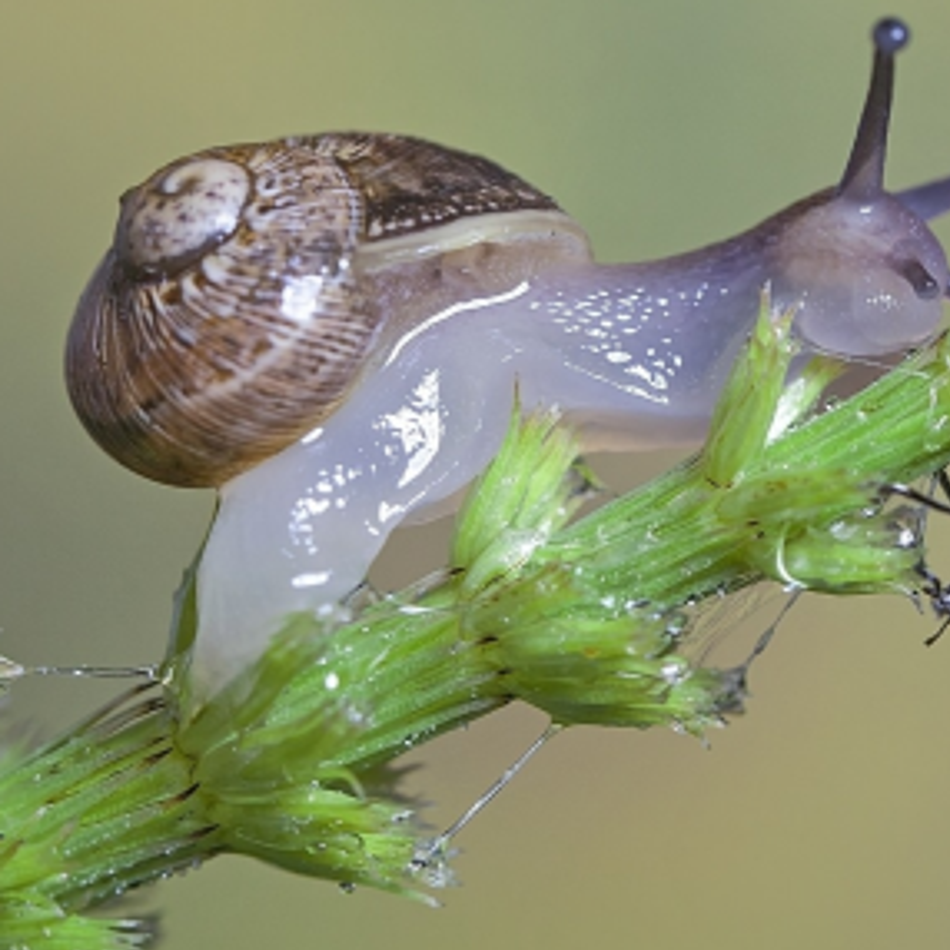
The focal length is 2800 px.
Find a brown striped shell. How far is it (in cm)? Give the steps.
Pixel: (274, 287)
Edges: (74, 406), (486, 161)
Apparent size = √((486 - 74)² + (406 - 161)²) = 479 px
Physical size ≈ 1.1 cm
Distance from the camera = focal length × physical size / apparent size = 2800 × 1.1 / 479 = 6.4 cm
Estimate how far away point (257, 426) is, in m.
0.064
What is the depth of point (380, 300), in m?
0.067
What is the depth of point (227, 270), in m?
0.064
